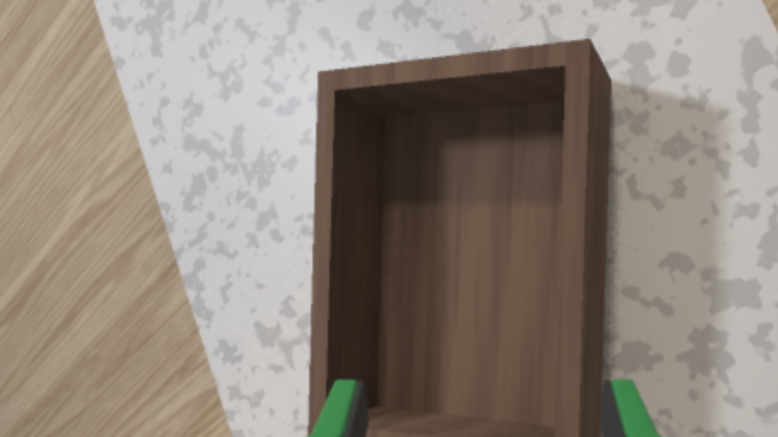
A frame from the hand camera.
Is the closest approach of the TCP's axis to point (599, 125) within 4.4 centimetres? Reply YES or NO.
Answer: NO
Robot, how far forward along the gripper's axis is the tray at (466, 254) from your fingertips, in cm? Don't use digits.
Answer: ten centimetres
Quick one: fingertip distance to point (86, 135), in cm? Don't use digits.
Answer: thirty-one centimetres
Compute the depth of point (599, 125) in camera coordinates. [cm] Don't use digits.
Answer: twenty-two centimetres
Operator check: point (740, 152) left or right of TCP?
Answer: right
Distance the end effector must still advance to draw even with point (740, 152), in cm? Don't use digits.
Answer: nine centimetres
